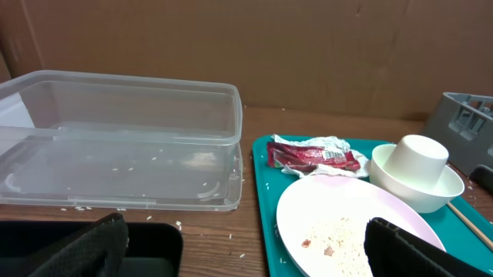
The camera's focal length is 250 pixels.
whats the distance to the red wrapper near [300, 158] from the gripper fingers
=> About 29.3 cm
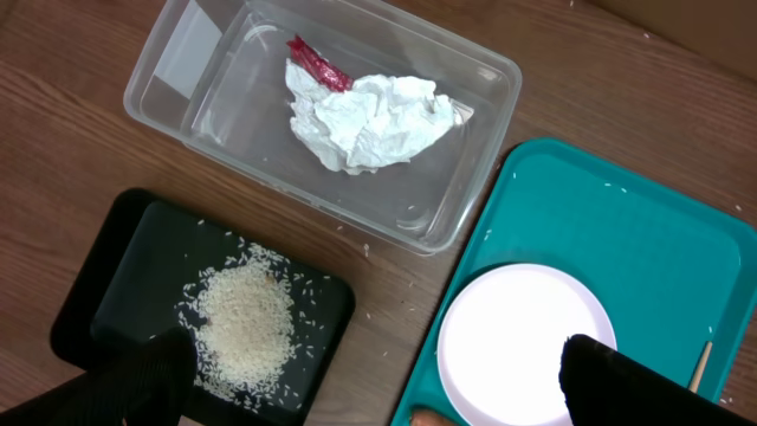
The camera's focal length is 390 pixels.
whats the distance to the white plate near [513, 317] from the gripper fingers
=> About 36.1 cm
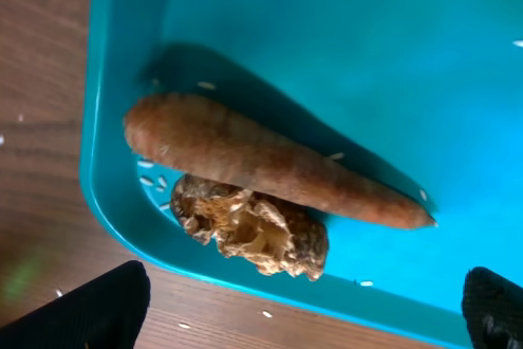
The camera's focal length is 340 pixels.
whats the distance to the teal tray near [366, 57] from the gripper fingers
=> About 7.4 cm
